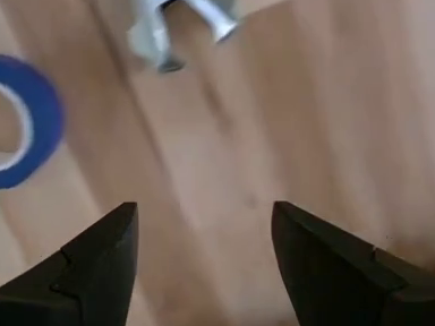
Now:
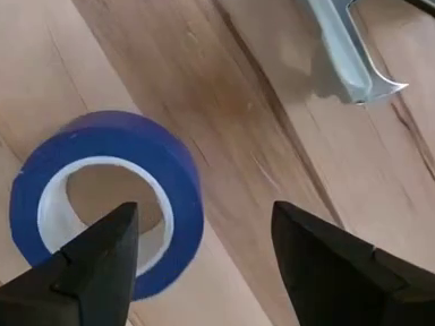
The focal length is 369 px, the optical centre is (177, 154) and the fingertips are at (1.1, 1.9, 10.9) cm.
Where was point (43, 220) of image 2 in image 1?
out of view
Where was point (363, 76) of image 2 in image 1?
[155, 52]
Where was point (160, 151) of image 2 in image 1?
[34, 88]
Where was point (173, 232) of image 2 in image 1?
[33, 144]
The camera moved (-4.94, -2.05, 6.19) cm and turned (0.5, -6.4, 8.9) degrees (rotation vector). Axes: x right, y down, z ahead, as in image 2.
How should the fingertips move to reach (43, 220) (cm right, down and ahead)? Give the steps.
In image 1: out of view, so can't triangulate
Depth: about 11.5 cm
Right of the camera = (x - centre x) * depth / focal length = (43 - 177) * 11.5 / 369 = -4.2 cm
Down from the camera = (y - centre y) * depth / focal length = (220 - 154) * 11.5 / 369 = 2.1 cm
Offset = (right, down, depth) - fingertips = (-4.2, 2.1, 11.5) - (1.1, 1.9, 10.9) = (-5.3, 0.2, 0.6) cm
Between the fingers? no
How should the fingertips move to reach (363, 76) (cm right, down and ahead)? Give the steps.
In image 1: (155, 52)
Lens distortion: small
With the camera's turn undone = (155, 52) rotated by (-0.5, 6.4, -8.9) degrees = (181, 57)
Shift in x = 181 - 363 = -182 px
Pixels from centre = 181 - 177 = 4 px
Depth = (focal length * move right - pixels from centre * move ahead) / shift = (369 * (-4.94) - 4 * 6.19) / (-182) = (-1822.86 - 24.76) / (-182) = -1847.62 / (-182) = 10.2 cm
Right of the camera = (x - centre x) * depth / focal length = (363 - 177) * 10.2 / 369 = 5.1 cm
Down from the camera = (y - centre y) * depth / focal length = (76 - 154) * 10.2 / 369 = -2.2 cm
Offset = (right, down, depth) - fingertips = (5.1, -2.2, 10.2) - (1.1, 1.9, 10.9) = (4.0, -4.1, -0.7) cm
Between the fingers? no
